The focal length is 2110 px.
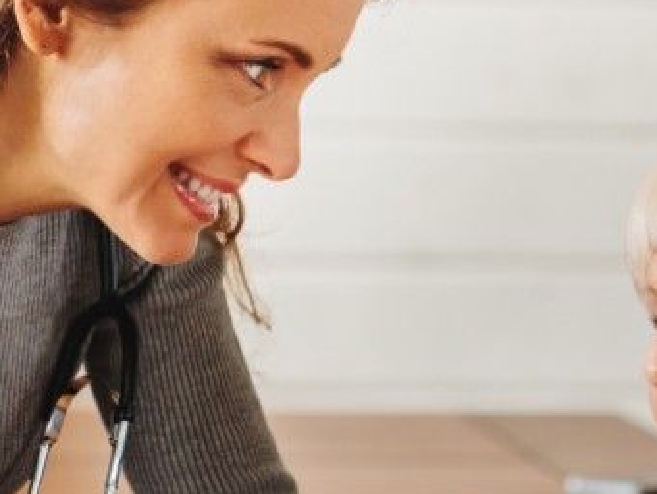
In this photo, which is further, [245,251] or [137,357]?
[245,251]

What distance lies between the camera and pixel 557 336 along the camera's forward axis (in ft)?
12.3

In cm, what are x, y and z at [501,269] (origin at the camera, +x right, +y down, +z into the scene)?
(31, 4, 374)

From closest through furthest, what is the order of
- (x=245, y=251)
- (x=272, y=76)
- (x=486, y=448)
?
(x=272, y=76) → (x=486, y=448) → (x=245, y=251)

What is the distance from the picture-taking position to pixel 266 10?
147 cm

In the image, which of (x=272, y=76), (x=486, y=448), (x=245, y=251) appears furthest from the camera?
(x=245, y=251)

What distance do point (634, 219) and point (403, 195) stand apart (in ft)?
7.03

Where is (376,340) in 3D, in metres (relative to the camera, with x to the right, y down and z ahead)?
(0.09, 0.17, 3.75)

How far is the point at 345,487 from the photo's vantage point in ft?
8.82

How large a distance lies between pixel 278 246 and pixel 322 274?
9cm

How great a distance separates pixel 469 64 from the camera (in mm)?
3714

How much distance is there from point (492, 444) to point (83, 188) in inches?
66.7

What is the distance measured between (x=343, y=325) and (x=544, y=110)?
519 mm

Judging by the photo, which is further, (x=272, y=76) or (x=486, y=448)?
(x=486, y=448)

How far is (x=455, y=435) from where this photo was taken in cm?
324

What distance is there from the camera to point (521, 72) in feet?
12.2

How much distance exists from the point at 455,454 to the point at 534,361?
0.77m

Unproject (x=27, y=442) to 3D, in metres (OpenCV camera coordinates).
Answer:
(-0.23, 0.15, 1.67)

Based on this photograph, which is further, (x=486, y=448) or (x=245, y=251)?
(x=245, y=251)

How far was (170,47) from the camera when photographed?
1472 millimetres

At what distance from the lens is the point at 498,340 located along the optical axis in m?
3.76

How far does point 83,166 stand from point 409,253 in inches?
88.2

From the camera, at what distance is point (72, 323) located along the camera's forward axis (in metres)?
1.65
